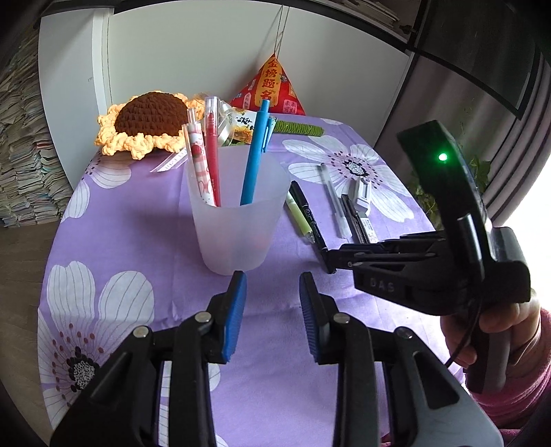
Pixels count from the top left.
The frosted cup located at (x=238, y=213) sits 13 cm from the camera.
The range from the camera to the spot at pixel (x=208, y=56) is 44 cm.
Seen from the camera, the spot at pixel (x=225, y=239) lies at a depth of 15 cm.
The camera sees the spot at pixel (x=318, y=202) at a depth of 28 cm.
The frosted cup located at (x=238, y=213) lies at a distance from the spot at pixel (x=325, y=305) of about 7 cm.
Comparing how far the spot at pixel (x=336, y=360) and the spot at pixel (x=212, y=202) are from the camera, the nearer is the spot at pixel (x=336, y=360).
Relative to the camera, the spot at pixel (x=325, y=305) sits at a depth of 9 cm.
